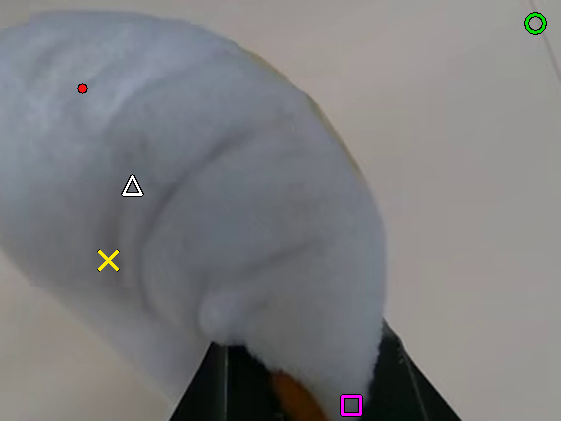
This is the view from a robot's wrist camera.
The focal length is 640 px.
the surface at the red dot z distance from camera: 9.0 cm.
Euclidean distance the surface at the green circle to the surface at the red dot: 20.0 cm.
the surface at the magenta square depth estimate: 6.4 cm.
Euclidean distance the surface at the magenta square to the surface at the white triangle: 3.7 cm.
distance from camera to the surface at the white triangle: 7.9 cm.
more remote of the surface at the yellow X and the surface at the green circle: The surface at the green circle.
